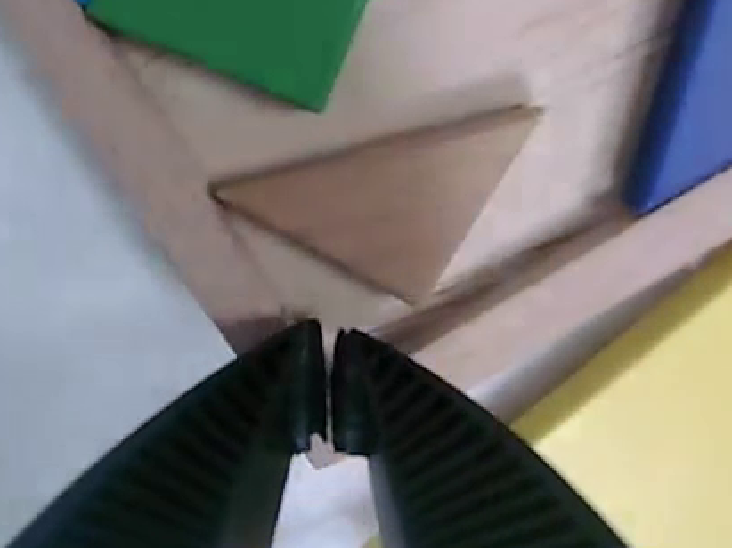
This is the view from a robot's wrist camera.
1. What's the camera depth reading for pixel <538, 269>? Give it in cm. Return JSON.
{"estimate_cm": 12.7}
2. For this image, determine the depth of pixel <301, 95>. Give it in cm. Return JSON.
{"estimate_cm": 11.4}
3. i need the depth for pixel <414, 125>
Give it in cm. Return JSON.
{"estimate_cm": 12.1}
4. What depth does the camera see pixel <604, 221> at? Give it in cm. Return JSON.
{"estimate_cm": 12.5}
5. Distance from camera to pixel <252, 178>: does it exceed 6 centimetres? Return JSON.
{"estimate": true}
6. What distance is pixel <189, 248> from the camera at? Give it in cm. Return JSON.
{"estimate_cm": 12.4}
